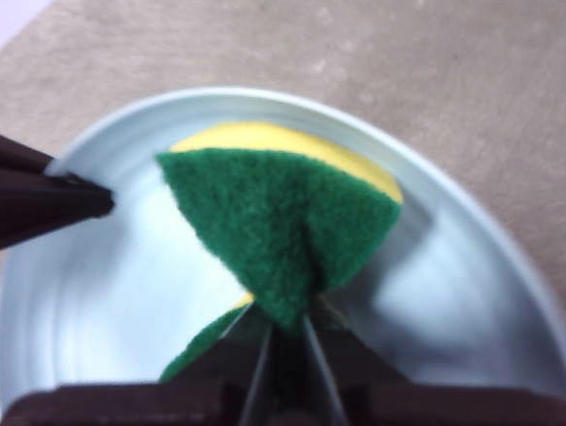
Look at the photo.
Prompt: Tell me the distance from the viewpoint to the spot at pixel (299, 11). I need it in inches. Leave out the unit.
Response: 19.5

Prompt: Q: distance between the spot at pixel (435, 15) and the spot at pixel (345, 193), in inches? Leave out the unit.
Response: 15.9

Prompt: The spot at pixel (64, 208) vs the spot at pixel (345, 193): is the first one nearer the camera?
Response: no

Prompt: Is the spot at pixel (334, 247) farther from the camera than the spot at pixel (47, 147)?
Response: no

Prompt: How far is the spot at pixel (284, 165) to the spot at pixel (334, 247), in inches? Leave out the unit.
Response: 1.0

Prompt: Looking from the camera, how much further away is the spot at pixel (435, 15) than the spot at pixel (284, 165), in inches? Leave out the unit.
Response: 13.1

Prompt: What's the as-the-crow-flies distance from the spot at pixel (64, 208) to the spot at pixel (299, 11), in inches? Leave out the unit.
Response: 16.3

